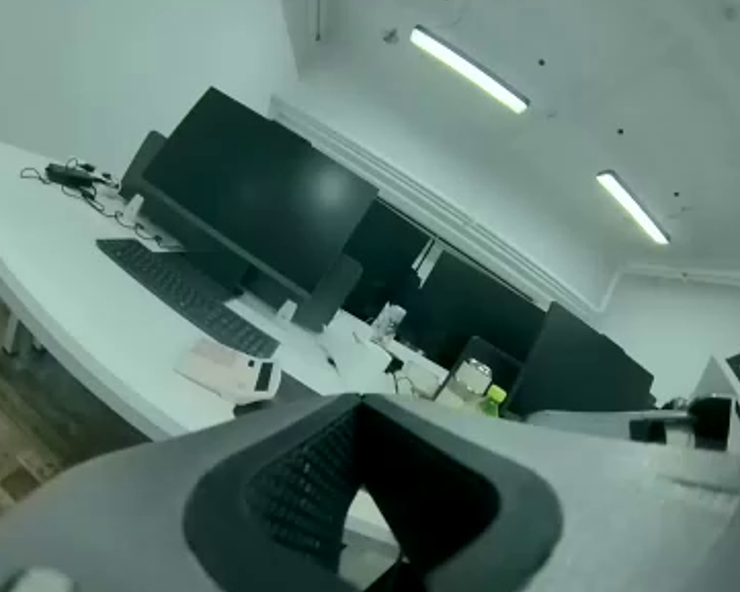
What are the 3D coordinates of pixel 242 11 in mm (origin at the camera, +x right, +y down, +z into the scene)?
(-949, -2093, 1591)

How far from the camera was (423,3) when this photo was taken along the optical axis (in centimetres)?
204.9

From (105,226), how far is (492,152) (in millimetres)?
3642

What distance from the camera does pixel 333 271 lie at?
85.7cm

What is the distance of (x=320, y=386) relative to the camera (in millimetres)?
639

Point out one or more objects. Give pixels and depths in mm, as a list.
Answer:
- keyboard (191, 291): 582 mm

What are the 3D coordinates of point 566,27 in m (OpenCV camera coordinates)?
(1.615, -2.029, 1.644)

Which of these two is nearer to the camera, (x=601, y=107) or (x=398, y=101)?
(x=601, y=107)

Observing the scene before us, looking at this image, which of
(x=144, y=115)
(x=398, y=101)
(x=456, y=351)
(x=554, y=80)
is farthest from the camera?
(x=398, y=101)

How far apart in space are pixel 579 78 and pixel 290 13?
2.761 meters

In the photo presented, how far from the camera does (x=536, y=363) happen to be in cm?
74.3

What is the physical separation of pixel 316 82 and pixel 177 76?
1998 millimetres

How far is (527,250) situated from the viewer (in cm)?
332.0

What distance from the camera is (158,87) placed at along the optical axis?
138.4 cm

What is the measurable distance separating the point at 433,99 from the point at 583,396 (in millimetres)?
3445

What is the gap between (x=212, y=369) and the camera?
41.7 cm

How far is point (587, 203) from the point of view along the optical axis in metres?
3.286

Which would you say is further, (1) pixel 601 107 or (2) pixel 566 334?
(1) pixel 601 107
